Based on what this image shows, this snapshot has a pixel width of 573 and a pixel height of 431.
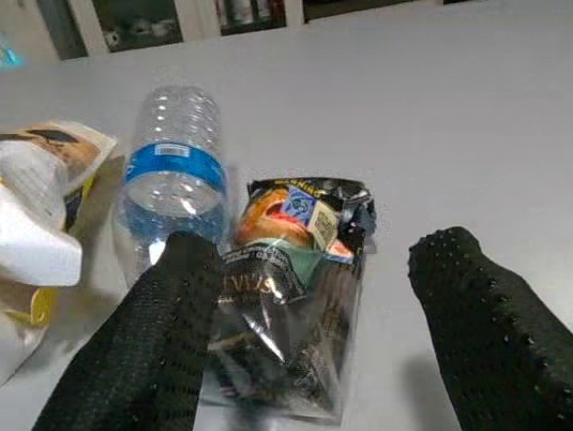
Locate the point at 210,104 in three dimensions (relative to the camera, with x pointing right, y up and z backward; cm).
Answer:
(-4.6, 6.7, -26.0)

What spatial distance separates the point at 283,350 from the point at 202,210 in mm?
78

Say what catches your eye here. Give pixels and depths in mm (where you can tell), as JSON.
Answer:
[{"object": "dark crinkly snack wrapper", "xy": [289, 283], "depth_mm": 151}, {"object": "clear plastic bottle", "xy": [174, 172]}]

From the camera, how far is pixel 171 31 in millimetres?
1303

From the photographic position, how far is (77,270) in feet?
0.53

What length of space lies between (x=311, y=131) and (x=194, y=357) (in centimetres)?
23.9

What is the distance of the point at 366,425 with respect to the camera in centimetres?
12.8

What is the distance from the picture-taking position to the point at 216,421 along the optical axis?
0.13m

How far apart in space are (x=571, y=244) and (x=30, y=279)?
0.21 meters

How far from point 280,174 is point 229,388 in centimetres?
14.1

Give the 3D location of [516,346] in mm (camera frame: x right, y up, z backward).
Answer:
(35, -20, -66)

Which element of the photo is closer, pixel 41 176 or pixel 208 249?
pixel 208 249

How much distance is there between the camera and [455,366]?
8.2 centimetres

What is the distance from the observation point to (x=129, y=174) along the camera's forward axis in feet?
0.65

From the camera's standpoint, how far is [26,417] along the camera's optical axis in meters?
0.14

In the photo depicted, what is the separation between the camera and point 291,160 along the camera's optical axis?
0.27 metres

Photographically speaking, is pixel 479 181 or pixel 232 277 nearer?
pixel 232 277

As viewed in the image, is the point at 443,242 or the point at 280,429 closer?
the point at 443,242
